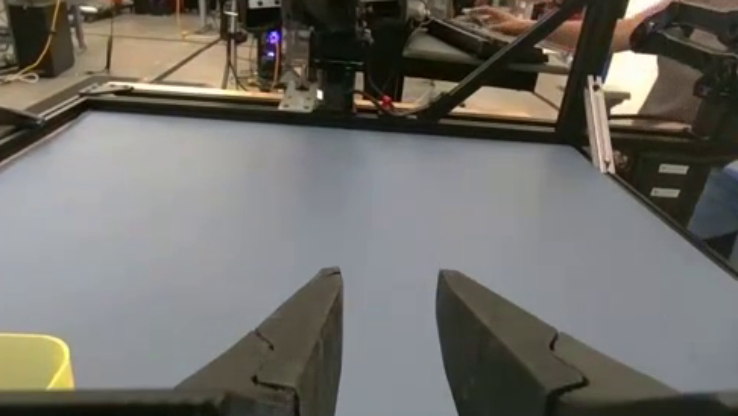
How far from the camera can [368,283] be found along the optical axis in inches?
16.21

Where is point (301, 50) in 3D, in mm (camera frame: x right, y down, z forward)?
(-98, -226, 702)

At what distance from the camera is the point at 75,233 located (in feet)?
1.41

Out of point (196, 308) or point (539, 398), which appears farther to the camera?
point (196, 308)

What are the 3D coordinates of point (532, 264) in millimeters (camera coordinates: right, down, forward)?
(153, 53, 469)

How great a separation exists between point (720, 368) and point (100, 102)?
2.573 ft

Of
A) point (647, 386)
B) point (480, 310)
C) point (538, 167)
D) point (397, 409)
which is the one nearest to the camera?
point (647, 386)

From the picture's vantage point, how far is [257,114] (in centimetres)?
73.2

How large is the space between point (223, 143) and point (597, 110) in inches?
20.99

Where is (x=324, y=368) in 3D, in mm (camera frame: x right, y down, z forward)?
(-7, 24, 75)

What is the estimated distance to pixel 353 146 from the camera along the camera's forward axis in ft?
2.23

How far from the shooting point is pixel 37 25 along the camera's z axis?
3.31 metres

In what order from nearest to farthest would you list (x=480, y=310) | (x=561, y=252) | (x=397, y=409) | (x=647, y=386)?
(x=647, y=386) → (x=480, y=310) → (x=397, y=409) → (x=561, y=252)

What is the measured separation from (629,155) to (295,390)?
0.89m

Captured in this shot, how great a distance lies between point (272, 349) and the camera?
69 millimetres

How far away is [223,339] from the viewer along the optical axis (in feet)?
1.10

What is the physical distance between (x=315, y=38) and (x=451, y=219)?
34.8 cm

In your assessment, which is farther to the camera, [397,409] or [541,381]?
[397,409]

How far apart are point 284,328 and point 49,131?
0.69 m

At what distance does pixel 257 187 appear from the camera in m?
0.55

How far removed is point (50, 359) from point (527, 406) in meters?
0.25

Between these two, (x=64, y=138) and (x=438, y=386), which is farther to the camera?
(x=64, y=138)

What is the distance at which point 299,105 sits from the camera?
2.439 feet
